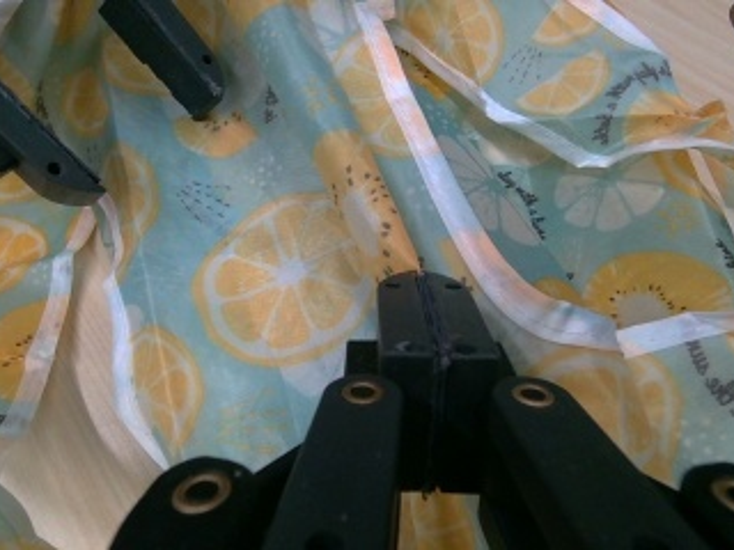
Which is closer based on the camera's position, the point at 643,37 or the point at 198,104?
the point at 198,104

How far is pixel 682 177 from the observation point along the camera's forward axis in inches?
6.58

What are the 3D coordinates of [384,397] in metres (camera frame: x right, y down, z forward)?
(0.002, 0.017, 0.068)

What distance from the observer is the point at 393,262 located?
0.402 feet

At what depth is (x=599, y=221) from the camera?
0.18 m

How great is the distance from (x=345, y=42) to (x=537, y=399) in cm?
11.8

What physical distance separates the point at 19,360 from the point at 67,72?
0.353ft

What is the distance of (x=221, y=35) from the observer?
0.18 m

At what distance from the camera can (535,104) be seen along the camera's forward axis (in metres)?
0.19

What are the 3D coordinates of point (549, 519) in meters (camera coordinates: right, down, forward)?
(0.019, 0.025, 0.051)

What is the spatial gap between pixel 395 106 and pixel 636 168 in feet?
0.33

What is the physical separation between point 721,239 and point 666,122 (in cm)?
4.4

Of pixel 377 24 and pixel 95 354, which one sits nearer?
pixel 377 24

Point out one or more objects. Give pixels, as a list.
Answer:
- cloth (274,276)

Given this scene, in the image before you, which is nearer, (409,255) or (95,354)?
(409,255)

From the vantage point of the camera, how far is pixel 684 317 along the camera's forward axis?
146 millimetres

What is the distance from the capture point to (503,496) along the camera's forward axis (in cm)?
6.9

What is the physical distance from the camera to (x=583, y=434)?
6.1 cm
